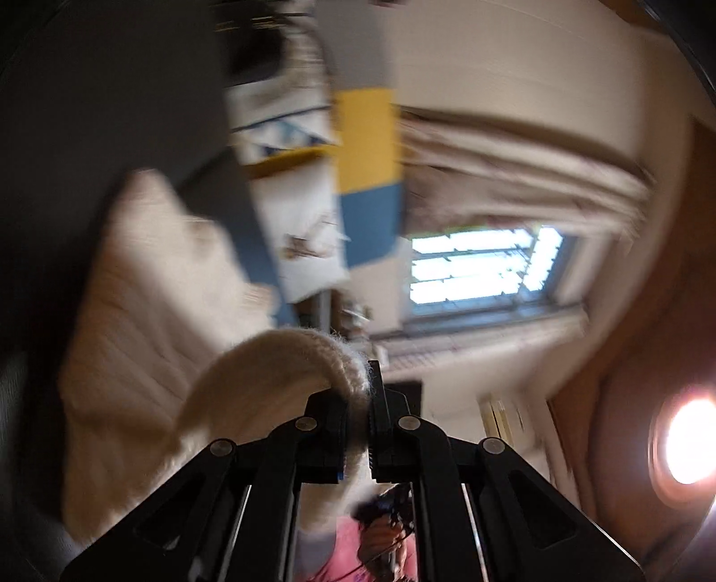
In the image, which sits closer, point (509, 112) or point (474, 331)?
point (509, 112)

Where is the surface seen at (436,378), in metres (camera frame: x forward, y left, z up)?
(2.582, -0.842, -0.806)

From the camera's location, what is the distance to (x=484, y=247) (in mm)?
1696

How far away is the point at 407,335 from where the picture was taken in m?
1.963

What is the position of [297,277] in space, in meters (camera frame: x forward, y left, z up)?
(0.963, 0.195, 0.075)

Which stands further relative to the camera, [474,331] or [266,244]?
[474,331]

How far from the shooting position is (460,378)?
2.653 metres

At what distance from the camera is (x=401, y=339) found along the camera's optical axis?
6.309 ft

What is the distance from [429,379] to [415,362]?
2.795 ft

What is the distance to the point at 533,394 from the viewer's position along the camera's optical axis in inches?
112.17

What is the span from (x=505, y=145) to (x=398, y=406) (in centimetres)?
128.7

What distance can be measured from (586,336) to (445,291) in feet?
5.240

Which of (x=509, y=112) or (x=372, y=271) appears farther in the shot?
(x=372, y=271)

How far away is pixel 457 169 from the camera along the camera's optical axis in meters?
1.012

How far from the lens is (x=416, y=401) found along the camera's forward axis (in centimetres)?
265.4

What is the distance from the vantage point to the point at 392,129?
826 millimetres

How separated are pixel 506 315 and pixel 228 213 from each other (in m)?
2.167
